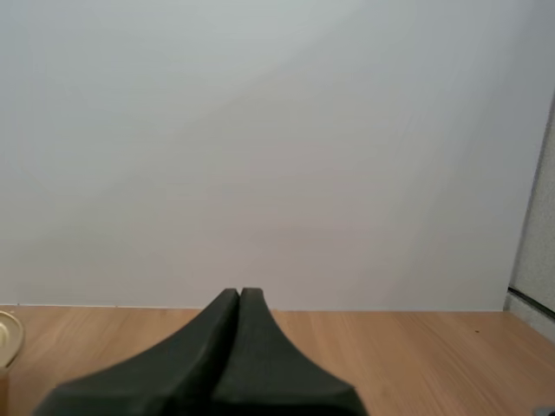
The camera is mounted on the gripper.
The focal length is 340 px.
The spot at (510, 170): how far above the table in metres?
Roughly 0.231 meters.
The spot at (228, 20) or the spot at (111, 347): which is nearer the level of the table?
The spot at (111, 347).
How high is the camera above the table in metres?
Roughly 0.273 meters.
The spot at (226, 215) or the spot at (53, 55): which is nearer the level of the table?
The spot at (226, 215).
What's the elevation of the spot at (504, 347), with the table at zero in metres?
Roughly 0.000 meters.
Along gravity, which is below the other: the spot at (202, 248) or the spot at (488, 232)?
The spot at (202, 248).
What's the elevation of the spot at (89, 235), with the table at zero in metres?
Roughly 0.104 meters.
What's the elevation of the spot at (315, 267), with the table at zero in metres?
Roughly 0.069 meters.
